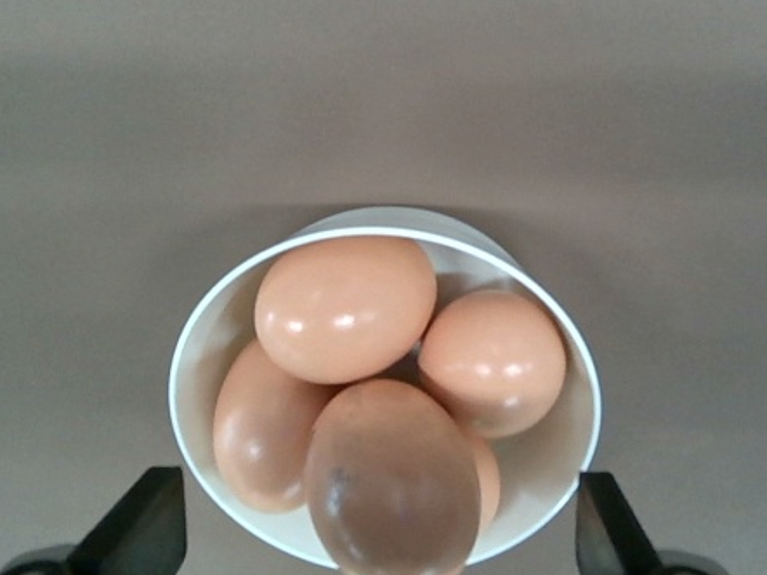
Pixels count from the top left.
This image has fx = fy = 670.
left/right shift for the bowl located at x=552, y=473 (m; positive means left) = -0.047
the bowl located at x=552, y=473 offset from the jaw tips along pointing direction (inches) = 1.3
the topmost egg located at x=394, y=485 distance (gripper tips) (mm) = 8
